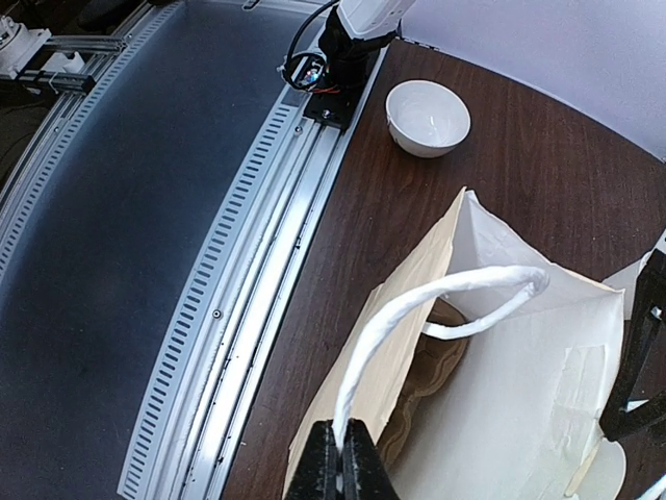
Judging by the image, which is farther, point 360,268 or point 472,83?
point 472,83

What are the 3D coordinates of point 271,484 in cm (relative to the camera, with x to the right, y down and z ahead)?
(-7.7, 27.2, 33.8)

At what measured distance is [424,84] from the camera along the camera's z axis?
0.45 m

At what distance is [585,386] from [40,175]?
2.440 feet

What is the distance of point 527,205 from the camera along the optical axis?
18.41 inches

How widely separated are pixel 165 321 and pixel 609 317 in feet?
1.43

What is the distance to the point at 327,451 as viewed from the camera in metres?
0.07

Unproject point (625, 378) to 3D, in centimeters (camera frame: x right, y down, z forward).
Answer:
(13.6, 6.2, 12.0)

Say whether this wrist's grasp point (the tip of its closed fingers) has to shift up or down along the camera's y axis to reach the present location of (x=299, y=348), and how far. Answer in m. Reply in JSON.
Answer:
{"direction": "down", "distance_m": 0.061}

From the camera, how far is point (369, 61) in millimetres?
539

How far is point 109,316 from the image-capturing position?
1.261ft

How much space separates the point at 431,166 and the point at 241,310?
31.8cm

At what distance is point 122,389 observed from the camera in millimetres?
357

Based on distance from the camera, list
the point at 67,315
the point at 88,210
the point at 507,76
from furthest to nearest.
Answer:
the point at 507,76 → the point at 88,210 → the point at 67,315

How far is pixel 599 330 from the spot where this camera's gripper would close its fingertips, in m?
0.17

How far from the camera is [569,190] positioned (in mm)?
483

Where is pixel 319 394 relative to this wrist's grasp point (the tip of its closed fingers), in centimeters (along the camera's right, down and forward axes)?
(-2.1, 10.3, 26.6)

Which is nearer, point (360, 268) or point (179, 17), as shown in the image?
point (360, 268)

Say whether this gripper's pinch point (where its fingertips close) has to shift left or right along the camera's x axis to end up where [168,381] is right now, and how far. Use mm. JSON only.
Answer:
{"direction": "left", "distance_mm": 204}

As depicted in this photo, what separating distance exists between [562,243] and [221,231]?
481mm

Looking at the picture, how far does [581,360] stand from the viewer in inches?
6.91

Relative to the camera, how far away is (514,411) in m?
0.21

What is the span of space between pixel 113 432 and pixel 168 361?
0.13m

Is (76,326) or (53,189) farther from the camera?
(53,189)

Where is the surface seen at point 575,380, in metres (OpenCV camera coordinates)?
(0.146, 0.082, 0.172)

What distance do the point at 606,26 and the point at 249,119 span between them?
25.09 inches

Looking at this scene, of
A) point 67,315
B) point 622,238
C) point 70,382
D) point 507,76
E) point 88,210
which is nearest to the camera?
point 70,382
